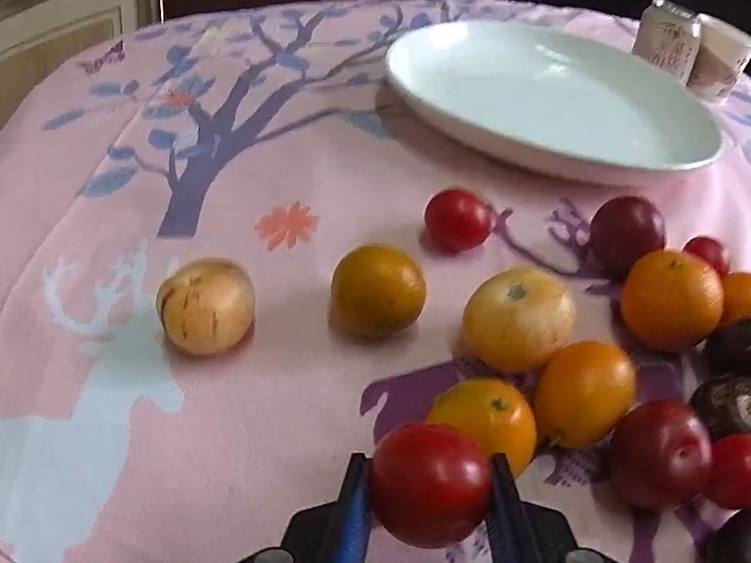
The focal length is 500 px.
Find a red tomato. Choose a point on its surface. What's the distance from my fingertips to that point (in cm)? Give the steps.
Where the fingertips would meet: pixel (425, 477), depth ≈ 13.1 cm
Red tomato: pixel (429, 483), depth ≈ 10.7 cm
Forward = object depth − fingertip depth = 10.7 − 13.1 = -2.4 cm
Right of the fingertips ≈ 0.1 cm
Down from the fingertips ≈ -0.5 cm
Straight-line distance = √(forward² + right² + down²) = √((-2.4)² + 0.1² + (-0.5)²) = 2.5 cm
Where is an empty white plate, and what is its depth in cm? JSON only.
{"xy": [555, 99], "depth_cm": 34.6}
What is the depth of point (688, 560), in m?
0.154
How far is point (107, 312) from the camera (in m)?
0.195
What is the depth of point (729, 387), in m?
0.177
